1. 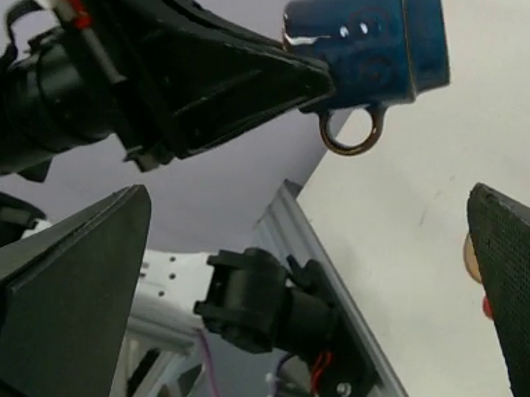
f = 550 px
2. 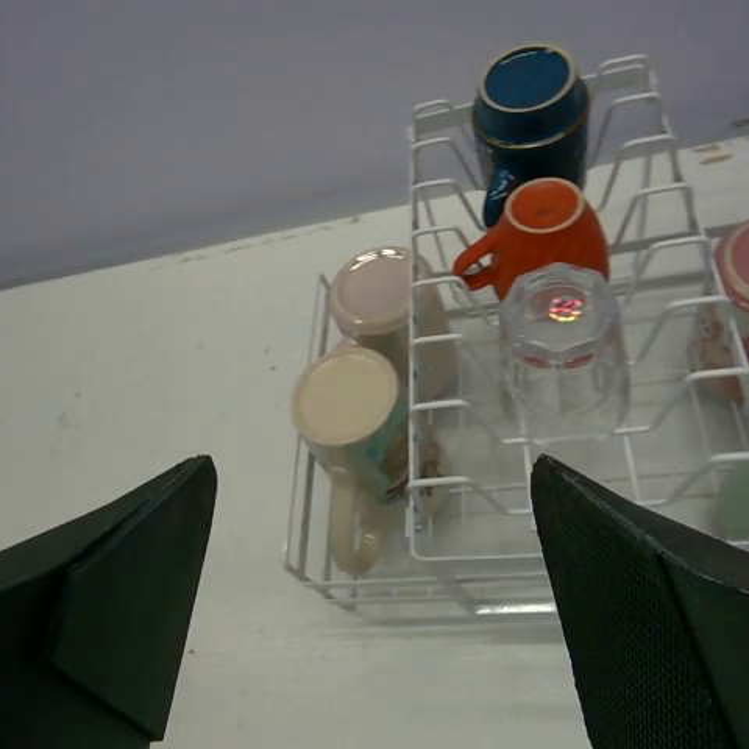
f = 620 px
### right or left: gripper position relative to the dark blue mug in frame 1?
left

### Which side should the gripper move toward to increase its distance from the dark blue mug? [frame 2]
left

